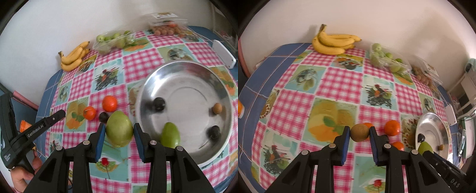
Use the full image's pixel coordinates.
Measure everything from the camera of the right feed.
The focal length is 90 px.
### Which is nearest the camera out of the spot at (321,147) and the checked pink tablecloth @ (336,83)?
The spot at (321,147)

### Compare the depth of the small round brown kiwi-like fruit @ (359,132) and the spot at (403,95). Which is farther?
The spot at (403,95)

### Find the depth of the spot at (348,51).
~0.376 metres

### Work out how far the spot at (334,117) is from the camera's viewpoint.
~0.208 metres

